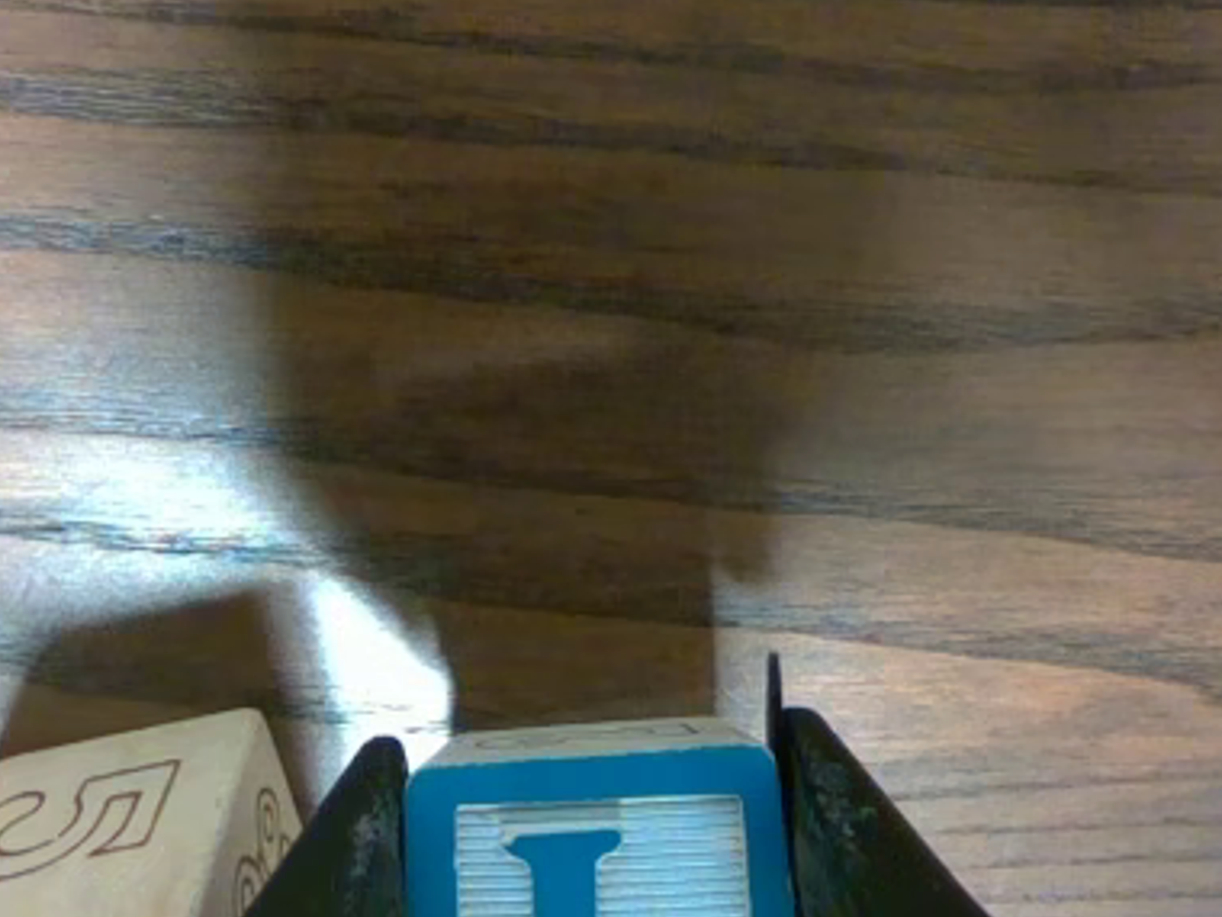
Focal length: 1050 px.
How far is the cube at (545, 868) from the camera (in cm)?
8.3
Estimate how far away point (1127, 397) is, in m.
0.108
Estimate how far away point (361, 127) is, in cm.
9.2
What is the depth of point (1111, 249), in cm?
10.2
